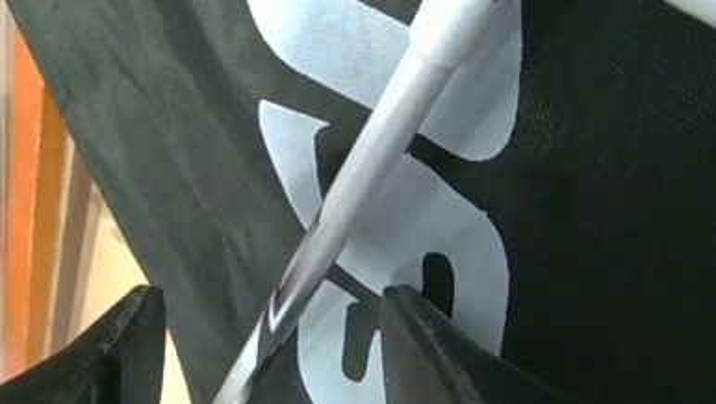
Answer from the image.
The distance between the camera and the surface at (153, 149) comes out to 16.5 cm.
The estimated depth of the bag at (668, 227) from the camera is 10.0 cm.
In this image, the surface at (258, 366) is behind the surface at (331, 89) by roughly 3.7 cm.
